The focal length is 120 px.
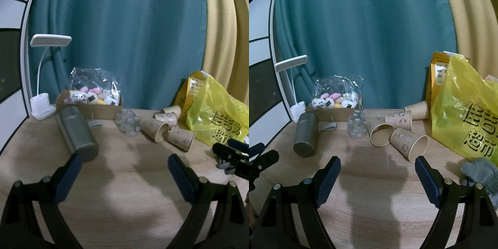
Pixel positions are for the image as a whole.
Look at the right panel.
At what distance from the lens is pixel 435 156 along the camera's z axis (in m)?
0.278

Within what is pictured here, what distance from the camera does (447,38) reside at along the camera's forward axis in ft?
0.977

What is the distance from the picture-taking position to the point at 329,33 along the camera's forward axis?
35.7 centimetres

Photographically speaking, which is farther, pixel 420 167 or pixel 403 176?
pixel 403 176

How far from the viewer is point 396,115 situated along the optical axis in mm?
361

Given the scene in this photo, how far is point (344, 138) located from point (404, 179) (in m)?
0.236

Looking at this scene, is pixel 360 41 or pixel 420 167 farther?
pixel 360 41

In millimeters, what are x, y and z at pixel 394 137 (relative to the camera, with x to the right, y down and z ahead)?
(54, 34, 299)

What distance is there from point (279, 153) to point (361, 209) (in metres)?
0.377

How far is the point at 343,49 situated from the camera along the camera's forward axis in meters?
0.408

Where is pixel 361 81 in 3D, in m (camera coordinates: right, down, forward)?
(-0.055, -0.188, 0.493)

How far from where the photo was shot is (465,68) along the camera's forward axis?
0.187 metres

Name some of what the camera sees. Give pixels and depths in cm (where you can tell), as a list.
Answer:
- grey glove (484, 174)
- clear glass cup (357, 125)
- wooden table (379, 184): 23.9 cm
- grey metal tumbler (306, 135): 30.9 cm
- white desk lamp (292, 84)
- yellow plastic bag (479, 122): 21.7 cm

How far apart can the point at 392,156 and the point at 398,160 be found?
0.070 feet

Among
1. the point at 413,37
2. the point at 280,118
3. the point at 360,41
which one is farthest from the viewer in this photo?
the point at 280,118

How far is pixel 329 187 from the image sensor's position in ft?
0.265

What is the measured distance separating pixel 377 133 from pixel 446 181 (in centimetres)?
27.8

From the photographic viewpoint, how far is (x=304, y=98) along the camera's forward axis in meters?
0.549
